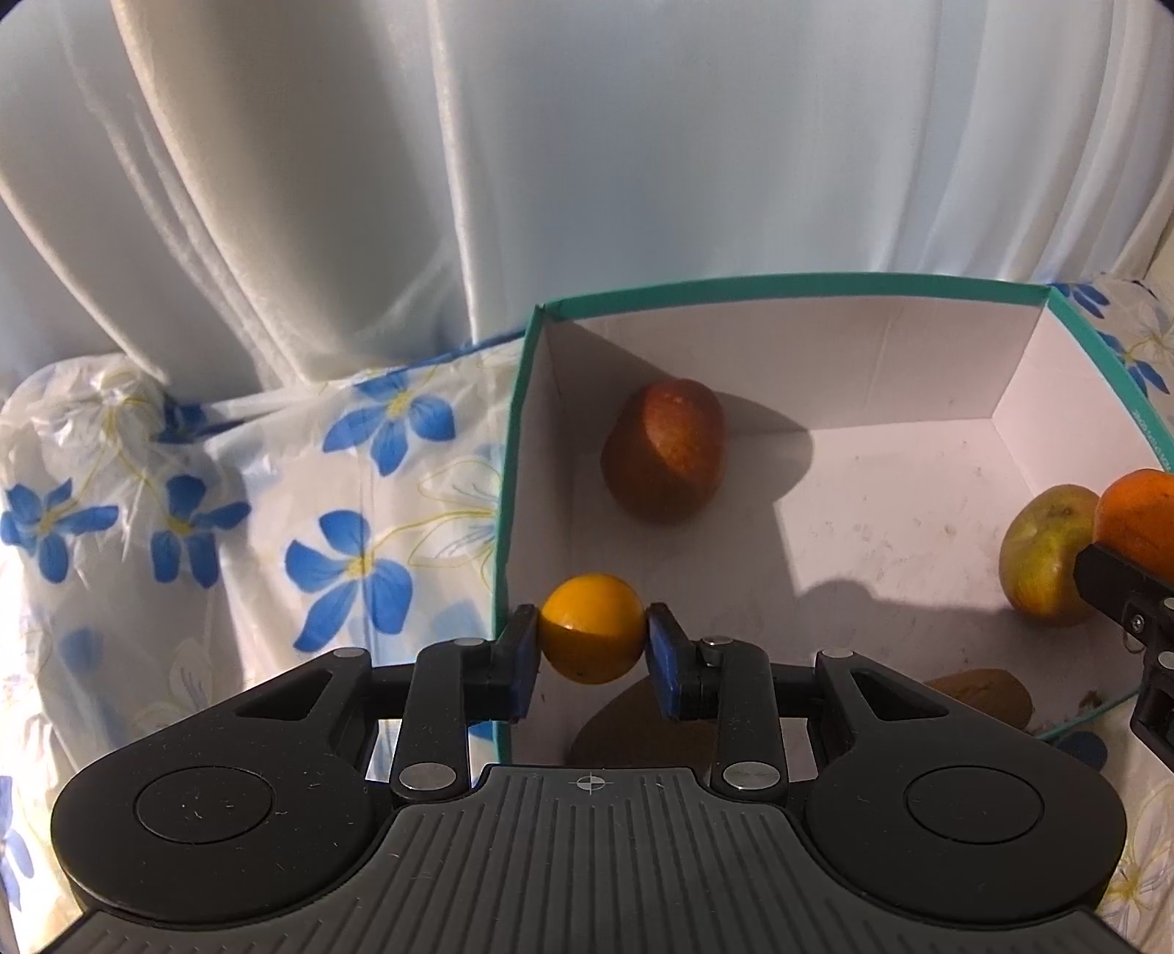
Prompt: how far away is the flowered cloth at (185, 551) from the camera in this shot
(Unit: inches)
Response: 11.4in

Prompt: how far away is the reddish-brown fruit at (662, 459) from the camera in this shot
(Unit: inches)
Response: 9.1in

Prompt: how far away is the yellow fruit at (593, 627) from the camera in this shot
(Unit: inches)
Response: 5.0in

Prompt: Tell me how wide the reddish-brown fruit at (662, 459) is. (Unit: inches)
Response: 2.2in

